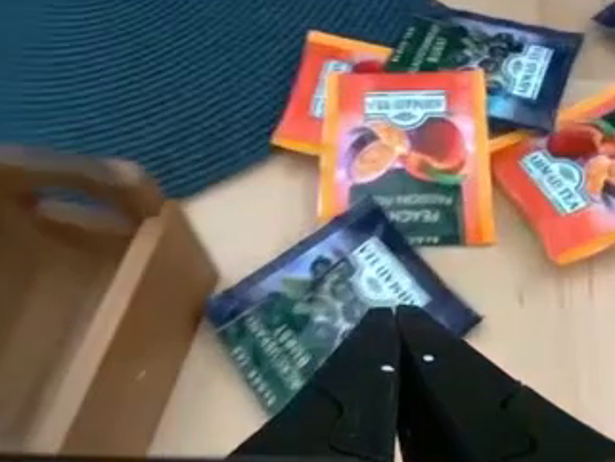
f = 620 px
Q: which is deeper the point at 299,33 or the point at 343,328
A: the point at 299,33
Q: Which one is less deep in the scene, the point at 426,397 or the point at 361,298?
A: the point at 426,397
Q: Work out how far the point at 102,411 is from the camera's viewpoint.
A: 7.0 inches
